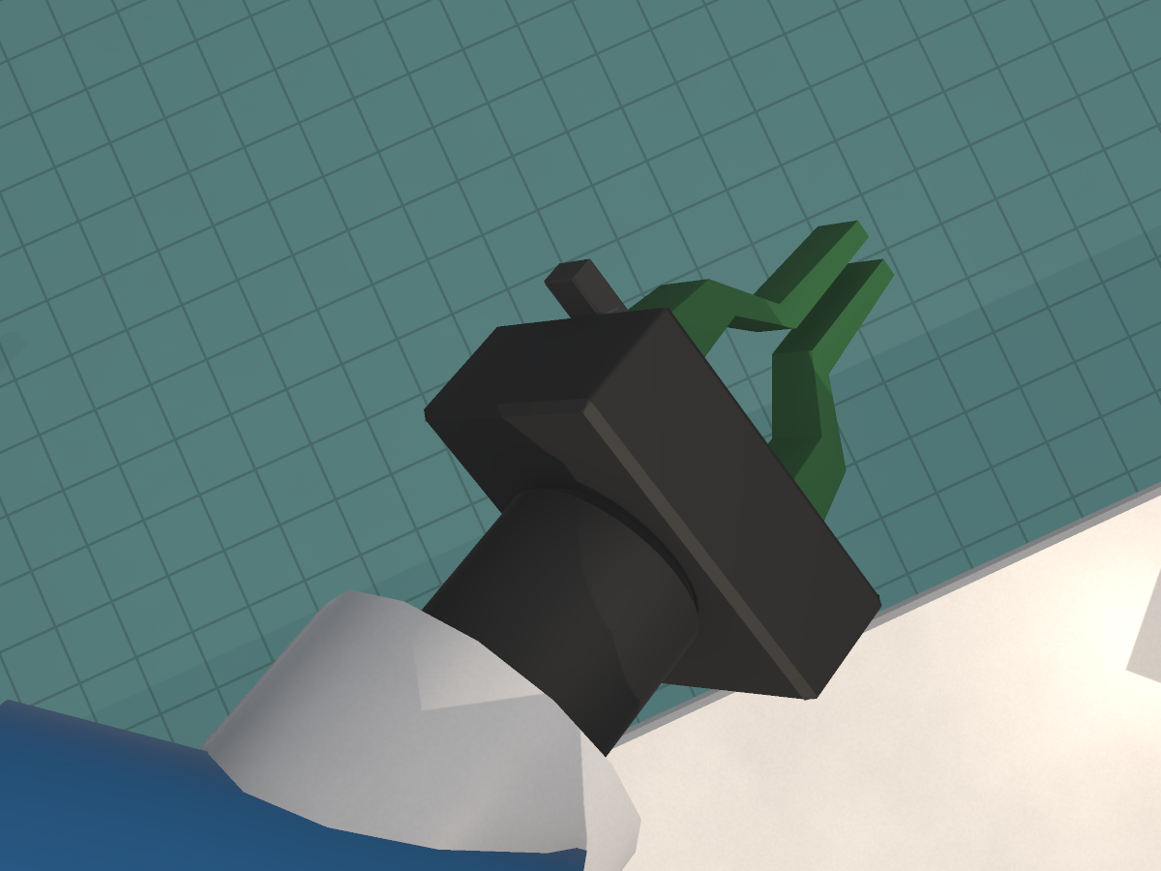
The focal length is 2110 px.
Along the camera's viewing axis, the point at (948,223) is 128 centimeters out.
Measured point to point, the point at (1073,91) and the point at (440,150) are 39 centimeters apart.
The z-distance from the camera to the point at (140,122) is 128 centimeters.
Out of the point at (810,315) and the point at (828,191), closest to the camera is the point at (810,315).
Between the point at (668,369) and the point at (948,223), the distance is 94 centimeters.
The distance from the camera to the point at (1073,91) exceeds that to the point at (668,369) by 92 centimeters.
